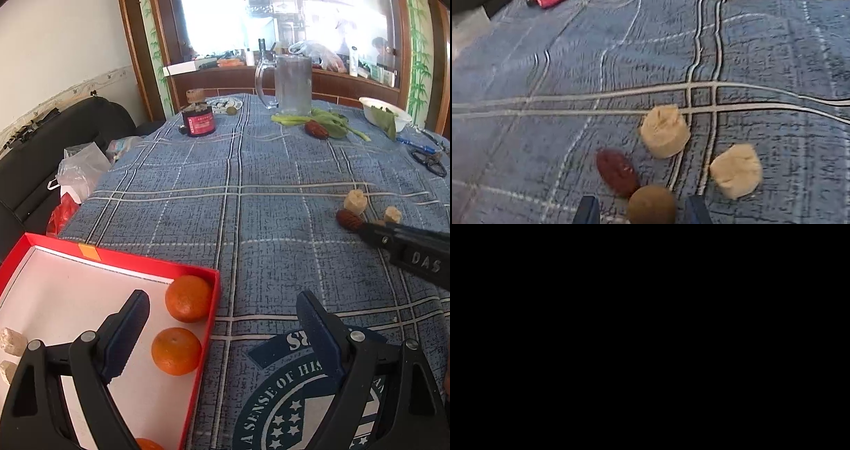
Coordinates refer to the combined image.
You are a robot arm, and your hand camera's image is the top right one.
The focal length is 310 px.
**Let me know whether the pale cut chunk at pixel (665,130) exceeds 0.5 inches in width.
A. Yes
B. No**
A.

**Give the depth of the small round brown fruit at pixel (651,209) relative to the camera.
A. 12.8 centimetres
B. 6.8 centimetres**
A.

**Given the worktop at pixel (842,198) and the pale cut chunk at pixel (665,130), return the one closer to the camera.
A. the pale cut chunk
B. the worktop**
B.

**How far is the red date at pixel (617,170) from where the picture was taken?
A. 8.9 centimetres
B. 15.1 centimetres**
B.

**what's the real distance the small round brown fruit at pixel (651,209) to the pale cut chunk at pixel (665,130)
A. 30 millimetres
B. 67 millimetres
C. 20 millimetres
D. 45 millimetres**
D.

